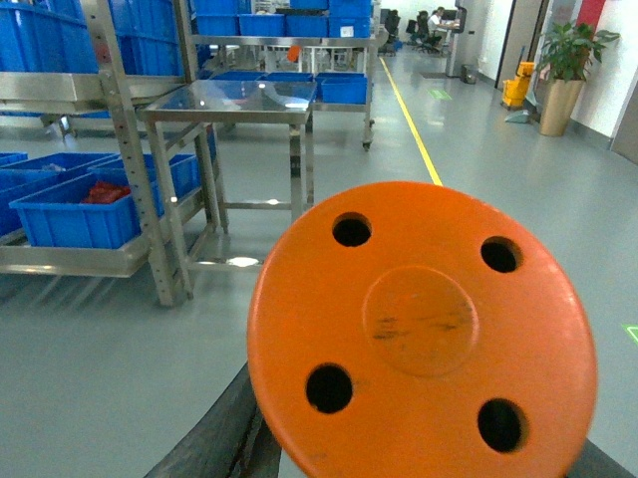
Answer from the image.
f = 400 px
The distance between the lens and the spot at <26, 248> is 1.3 m.
In camera coordinates, the spot at <187, 61> has a depth of 1.7 m.
distance from the spot at <183, 62> to the smooth orange cap at <424, 330> is roughly 1.9 m
The spot at <166, 85> is farther from the camera than the spot at <357, 216> by 1.5 m.
The scene depth at the spot at <183, 62> is 1.7 m.
The scene depth at the spot at <201, 137> is 1.9 m.
